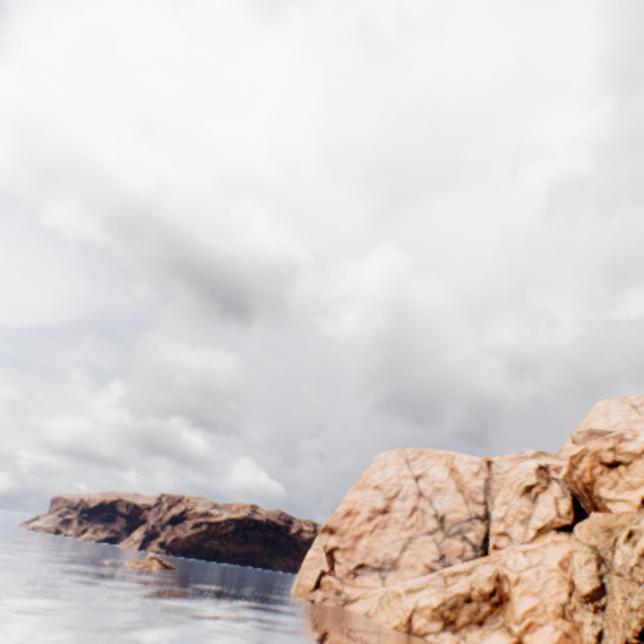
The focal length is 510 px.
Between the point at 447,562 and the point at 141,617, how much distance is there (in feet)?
164

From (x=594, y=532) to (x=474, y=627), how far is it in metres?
15.5

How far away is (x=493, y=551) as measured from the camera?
60593 mm

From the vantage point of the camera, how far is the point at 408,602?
174 ft

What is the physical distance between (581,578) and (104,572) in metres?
59.2

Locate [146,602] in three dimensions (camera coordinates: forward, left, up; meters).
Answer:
(45.78, 17.20, -27.62)

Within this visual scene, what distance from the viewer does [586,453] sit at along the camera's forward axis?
60014mm

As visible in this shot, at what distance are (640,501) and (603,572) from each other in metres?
14.6

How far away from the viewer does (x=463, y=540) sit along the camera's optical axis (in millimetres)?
74110

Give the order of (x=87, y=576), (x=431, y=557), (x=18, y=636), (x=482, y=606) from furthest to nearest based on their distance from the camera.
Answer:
1. (x=431, y=557)
2. (x=87, y=576)
3. (x=482, y=606)
4. (x=18, y=636)

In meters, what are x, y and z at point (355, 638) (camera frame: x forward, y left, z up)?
(42.75, -3.13, -29.33)

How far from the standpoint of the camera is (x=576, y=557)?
135ft

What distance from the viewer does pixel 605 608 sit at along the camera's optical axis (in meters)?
38.0

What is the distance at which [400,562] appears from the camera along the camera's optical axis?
244 ft

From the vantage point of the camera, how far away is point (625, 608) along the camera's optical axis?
36.3 m

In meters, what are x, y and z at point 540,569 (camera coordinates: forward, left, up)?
(51.22, -23.55, -26.92)

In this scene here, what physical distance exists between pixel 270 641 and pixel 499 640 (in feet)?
79.0

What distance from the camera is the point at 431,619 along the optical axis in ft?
163

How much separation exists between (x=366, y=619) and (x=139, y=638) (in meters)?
34.4

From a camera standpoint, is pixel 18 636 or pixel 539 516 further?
pixel 539 516

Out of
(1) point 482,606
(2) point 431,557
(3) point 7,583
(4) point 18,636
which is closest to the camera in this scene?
(4) point 18,636

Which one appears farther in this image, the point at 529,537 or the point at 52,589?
the point at 529,537

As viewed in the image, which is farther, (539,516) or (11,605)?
(539,516)
